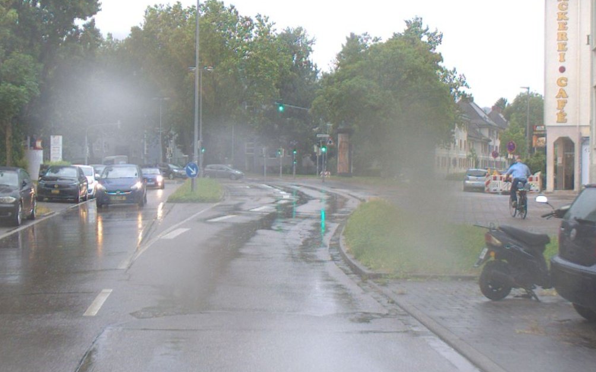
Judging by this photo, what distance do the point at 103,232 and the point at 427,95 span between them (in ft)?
146

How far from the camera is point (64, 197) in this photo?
3800cm

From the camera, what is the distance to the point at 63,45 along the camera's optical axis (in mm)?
58997

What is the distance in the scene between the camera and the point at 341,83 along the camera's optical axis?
7483cm

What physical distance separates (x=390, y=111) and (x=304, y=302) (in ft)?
213

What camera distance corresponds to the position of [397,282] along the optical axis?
12.7 m

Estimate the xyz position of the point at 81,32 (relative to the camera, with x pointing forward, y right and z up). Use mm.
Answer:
(58379, -13418, 9038)

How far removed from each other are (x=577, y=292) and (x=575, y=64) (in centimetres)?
4737

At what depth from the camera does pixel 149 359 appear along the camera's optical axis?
767 cm

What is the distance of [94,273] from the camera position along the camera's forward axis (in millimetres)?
13103

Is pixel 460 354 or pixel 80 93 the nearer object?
pixel 460 354

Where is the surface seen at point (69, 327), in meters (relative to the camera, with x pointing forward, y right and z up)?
(8.92, -2.14, -1.27)

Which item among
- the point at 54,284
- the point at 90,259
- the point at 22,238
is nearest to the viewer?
the point at 54,284

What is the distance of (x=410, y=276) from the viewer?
1314cm

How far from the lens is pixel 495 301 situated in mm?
11194

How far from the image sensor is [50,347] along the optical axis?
810 centimetres

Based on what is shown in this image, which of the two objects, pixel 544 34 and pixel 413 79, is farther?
pixel 413 79

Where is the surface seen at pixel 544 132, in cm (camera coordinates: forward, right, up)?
(5578, 1406, 295)

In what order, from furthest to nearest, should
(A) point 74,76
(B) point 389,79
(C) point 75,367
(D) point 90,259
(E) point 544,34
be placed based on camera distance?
(B) point 389,79
(E) point 544,34
(A) point 74,76
(D) point 90,259
(C) point 75,367

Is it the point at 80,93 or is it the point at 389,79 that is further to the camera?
the point at 389,79

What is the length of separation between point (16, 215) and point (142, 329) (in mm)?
15455

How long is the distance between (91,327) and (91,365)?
1.69 meters

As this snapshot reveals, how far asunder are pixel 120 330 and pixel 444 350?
302 centimetres
